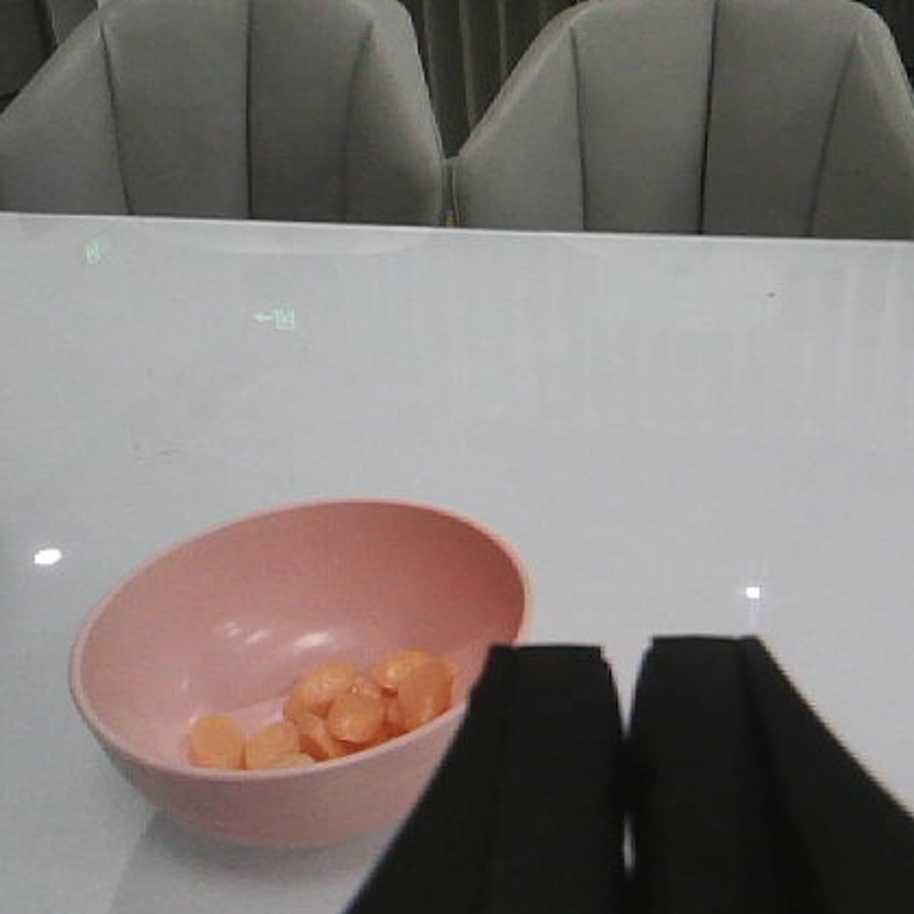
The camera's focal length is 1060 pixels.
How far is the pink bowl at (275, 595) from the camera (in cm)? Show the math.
Physical size ≈ 13.0 cm
Edge pixels: (182, 819), (386, 500)
Size in pixels = √((386 - 182)² + (819 - 500)²) = 379 px
Distance = focal length × physical size / size in pixels = 1060 × 13.0 / 379 = 36.4 cm
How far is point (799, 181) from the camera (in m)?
1.046
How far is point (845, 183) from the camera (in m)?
1.008
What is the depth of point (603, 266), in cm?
78.9
